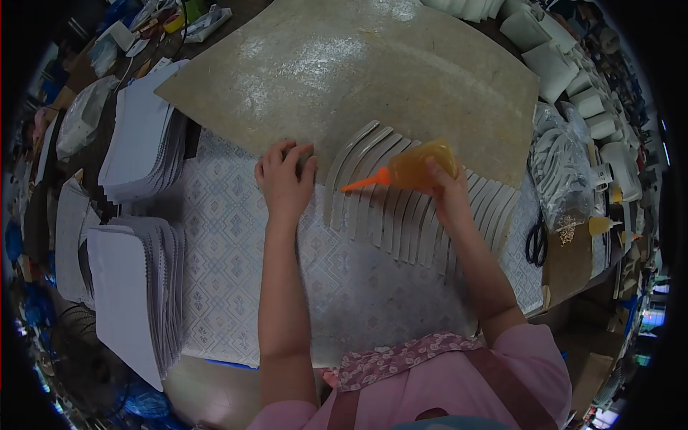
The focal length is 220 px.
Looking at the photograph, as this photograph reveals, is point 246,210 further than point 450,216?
Yes

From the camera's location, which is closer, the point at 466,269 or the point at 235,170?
the point at 466,269

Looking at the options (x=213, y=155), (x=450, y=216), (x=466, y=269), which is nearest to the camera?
(x=450, y=216)

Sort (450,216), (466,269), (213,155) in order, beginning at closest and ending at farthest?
(450,216) < (466,269) < (213,155)

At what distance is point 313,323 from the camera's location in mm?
360

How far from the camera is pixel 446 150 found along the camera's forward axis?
0.28m

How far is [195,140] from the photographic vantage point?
0.36m

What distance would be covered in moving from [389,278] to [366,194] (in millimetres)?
151

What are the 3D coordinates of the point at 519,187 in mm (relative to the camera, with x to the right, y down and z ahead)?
(430, -83, 390)

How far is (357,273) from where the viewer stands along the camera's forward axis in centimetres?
37.2

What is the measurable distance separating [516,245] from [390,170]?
37.6cm

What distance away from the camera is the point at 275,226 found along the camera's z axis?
0.32 m

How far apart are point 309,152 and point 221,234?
217 mm

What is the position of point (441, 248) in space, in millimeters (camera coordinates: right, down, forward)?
(191, 50, 380)

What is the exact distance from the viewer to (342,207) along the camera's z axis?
0.38 m

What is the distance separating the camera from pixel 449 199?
0.29 metres

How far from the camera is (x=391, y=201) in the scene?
1.244 feet

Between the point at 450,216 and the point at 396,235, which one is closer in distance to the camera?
the point at 450,216

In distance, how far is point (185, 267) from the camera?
0.35 meters

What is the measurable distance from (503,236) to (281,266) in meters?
0.45

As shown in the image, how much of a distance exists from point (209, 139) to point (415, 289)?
1.623 feet

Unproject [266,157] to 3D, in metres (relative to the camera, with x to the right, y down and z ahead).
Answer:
(-0.121, -0.107, 0.343)

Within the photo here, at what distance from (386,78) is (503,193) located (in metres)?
0.36
